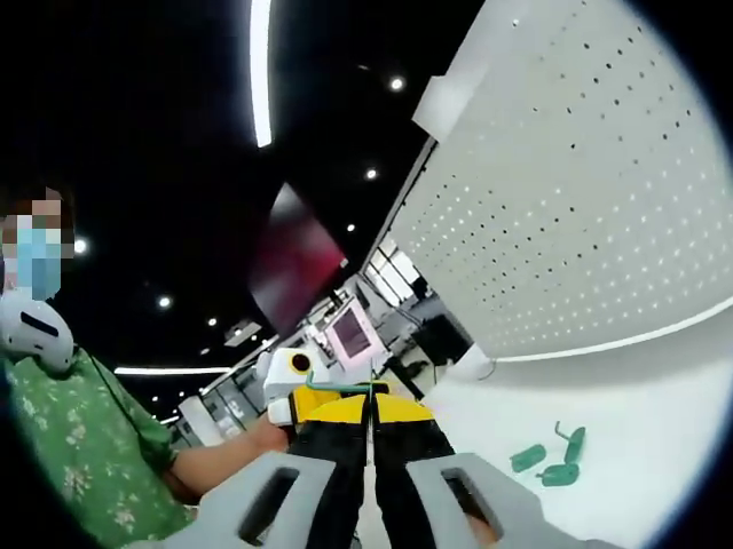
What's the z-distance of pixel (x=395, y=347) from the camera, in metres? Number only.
4.684
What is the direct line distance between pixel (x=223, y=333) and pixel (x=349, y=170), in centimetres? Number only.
422.4
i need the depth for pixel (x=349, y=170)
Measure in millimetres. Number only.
3272
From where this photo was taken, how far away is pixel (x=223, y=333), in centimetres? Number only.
456.8
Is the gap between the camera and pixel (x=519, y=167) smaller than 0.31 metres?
yep
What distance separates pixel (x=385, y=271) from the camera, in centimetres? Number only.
622.4
